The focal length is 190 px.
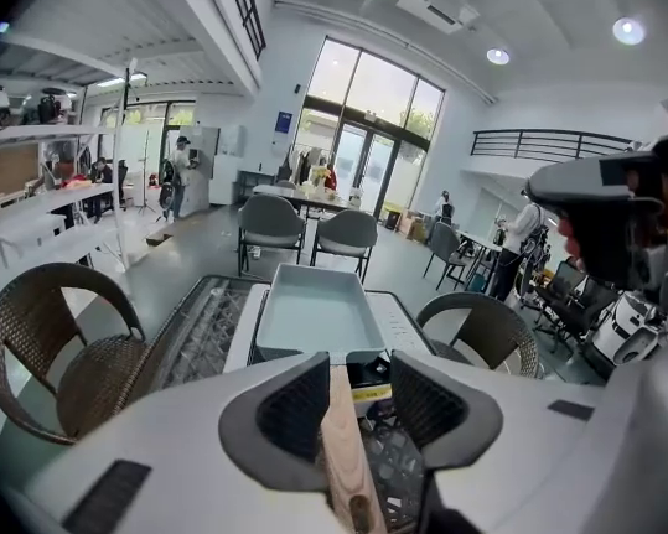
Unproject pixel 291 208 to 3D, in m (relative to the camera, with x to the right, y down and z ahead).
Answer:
(-0.272, -0.367, 1.154)

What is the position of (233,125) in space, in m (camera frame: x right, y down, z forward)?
(-2.273, -3.007, 3.270)

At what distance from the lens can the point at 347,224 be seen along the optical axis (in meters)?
1.29

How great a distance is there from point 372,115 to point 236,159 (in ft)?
11.33

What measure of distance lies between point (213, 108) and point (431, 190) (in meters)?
5.91

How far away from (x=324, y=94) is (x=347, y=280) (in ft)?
17.11

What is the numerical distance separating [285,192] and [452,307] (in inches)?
69.47

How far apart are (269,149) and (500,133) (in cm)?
590.9

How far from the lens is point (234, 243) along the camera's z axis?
2276 mm

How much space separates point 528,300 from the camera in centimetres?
217.6

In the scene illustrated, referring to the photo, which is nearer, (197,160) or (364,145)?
(197,160)

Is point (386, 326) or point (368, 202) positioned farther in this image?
point (368, 202)

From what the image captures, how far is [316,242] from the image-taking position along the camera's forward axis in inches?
60.88

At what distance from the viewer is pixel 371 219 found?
4.202 feet

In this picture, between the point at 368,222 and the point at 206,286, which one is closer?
the point at 206,286

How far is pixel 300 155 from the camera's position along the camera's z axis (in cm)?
383.3

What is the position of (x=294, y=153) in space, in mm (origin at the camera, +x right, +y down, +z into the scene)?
(-964, -2590, 3864)

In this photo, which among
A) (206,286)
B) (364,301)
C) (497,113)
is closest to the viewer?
(364,301)

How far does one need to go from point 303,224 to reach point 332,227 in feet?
0.70

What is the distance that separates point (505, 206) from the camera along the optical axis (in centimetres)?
460.0

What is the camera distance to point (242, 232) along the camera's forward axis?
1338 millimetres

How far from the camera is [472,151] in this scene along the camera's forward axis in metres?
4.03

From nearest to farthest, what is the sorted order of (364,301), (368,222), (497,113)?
(364,301), (368,222), (497,113)
